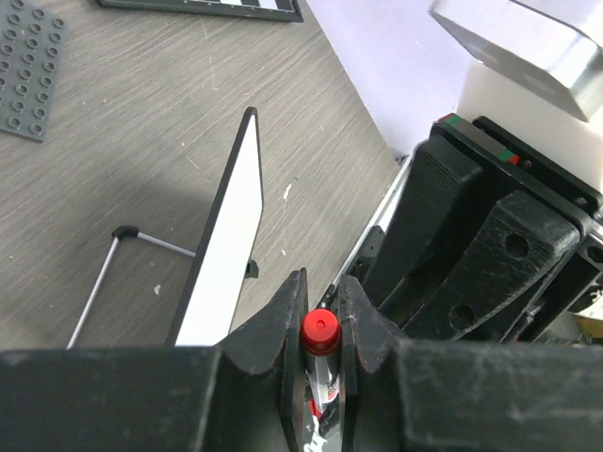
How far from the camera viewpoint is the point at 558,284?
15.2 centimetres

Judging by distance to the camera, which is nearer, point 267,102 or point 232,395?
point 232,395

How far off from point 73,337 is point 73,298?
0.035 meters

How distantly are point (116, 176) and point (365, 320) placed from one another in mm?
400

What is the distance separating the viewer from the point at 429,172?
0.448 ft

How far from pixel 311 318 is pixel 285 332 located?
1.4 centimetres

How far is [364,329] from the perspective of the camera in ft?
0.290

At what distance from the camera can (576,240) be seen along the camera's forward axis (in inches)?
4.33

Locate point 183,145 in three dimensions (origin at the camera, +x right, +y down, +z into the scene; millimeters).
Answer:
(-138, -95, 488)

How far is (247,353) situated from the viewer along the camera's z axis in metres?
0.075

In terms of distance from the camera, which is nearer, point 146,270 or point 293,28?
point 146,270

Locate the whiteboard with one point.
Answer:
(232, 255)

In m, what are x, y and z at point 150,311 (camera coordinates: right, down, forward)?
(-0.157, 0.089, 0.434)

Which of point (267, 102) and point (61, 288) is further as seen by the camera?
point (267, 102)

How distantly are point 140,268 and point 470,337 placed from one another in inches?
14.37

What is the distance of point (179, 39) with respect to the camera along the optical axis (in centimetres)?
50.5

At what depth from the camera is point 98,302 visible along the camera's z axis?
0.401 meters

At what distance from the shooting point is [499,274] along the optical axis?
124 millimetres
